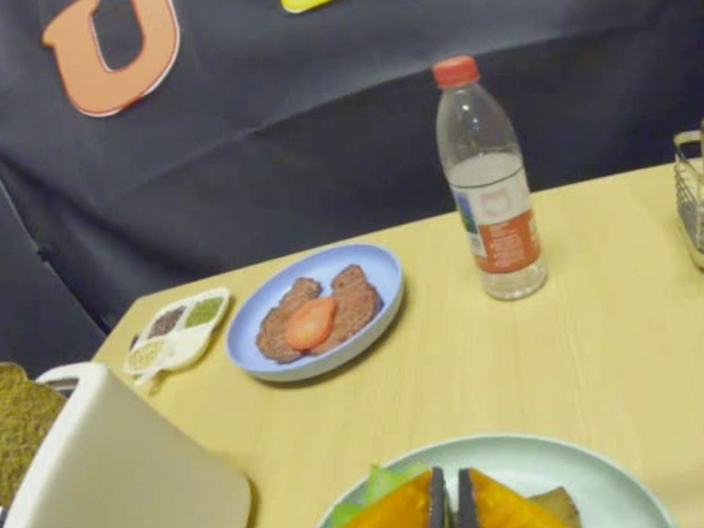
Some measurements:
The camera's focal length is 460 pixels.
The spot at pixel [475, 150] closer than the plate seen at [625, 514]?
No.
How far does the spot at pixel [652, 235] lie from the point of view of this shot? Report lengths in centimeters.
Roughly 38.6 centimeters.
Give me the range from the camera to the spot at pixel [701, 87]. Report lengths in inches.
It's 19.3 inches away.
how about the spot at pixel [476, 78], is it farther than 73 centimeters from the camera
No.
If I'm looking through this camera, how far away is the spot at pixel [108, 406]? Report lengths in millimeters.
Around 219 millimeters.
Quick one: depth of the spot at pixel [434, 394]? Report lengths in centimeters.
Its depth is about 33.3 centimeters.
